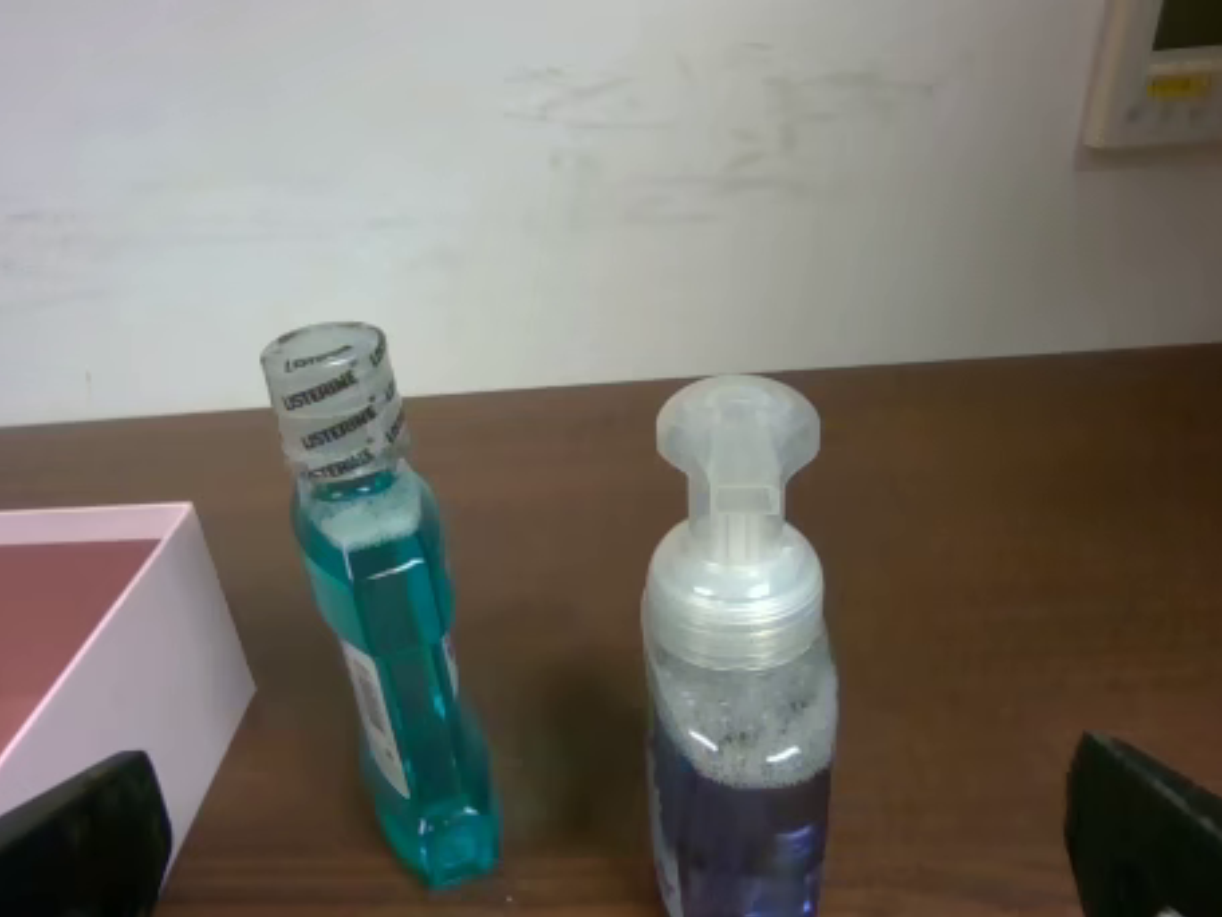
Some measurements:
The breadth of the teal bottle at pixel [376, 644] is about 3.4 cm.
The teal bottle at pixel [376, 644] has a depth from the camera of 22.5 cm.
